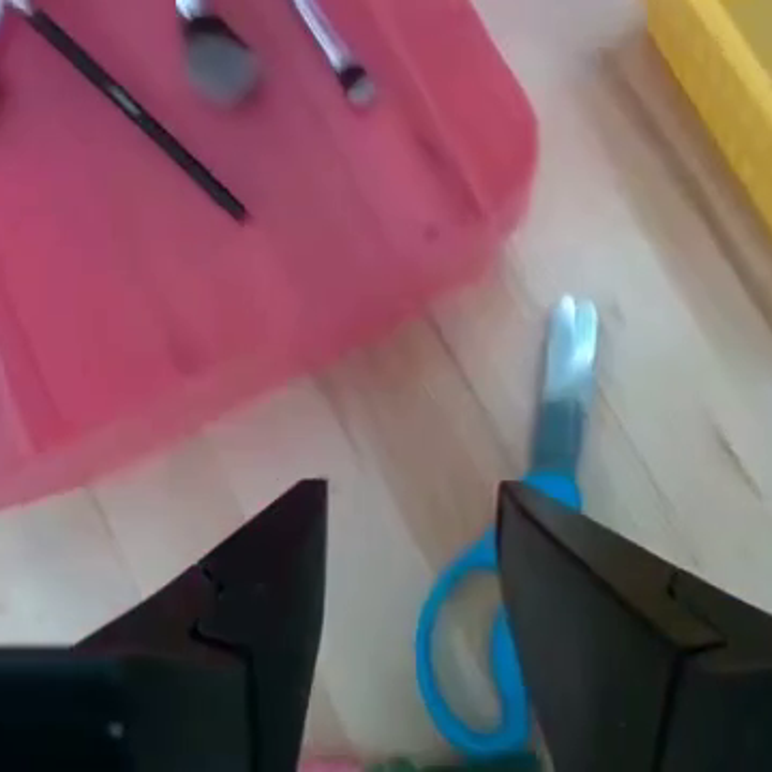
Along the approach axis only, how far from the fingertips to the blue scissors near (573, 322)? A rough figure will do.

Estimated 0.09 m.

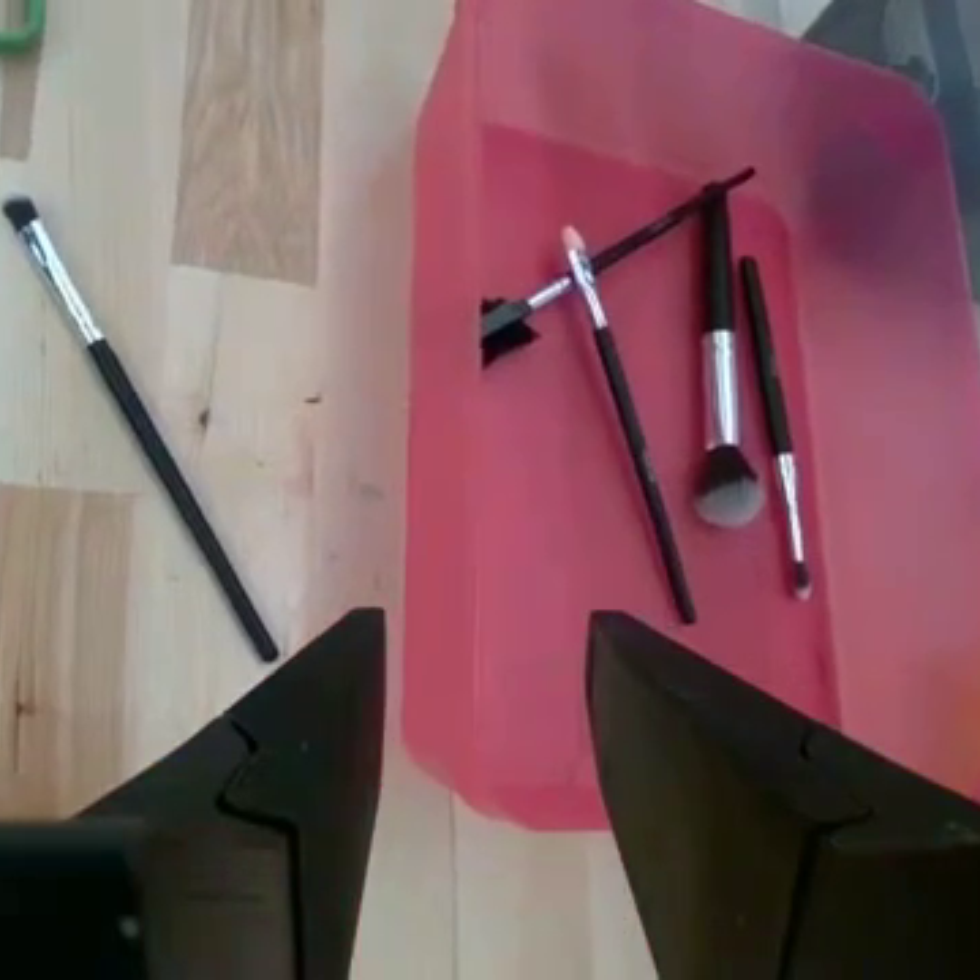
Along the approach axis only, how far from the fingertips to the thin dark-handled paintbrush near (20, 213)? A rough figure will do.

Estimated 0.17 m.

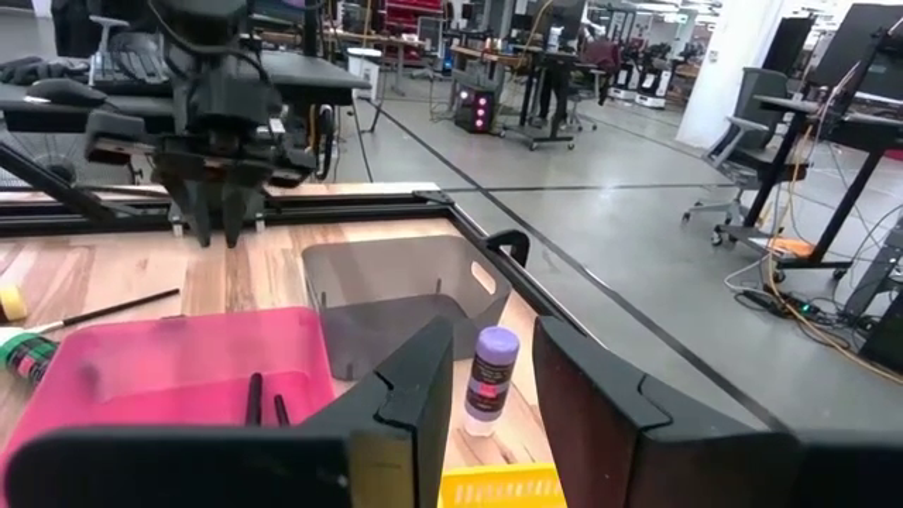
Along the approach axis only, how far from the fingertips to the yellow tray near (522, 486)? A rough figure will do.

Estimated 0.14 m.

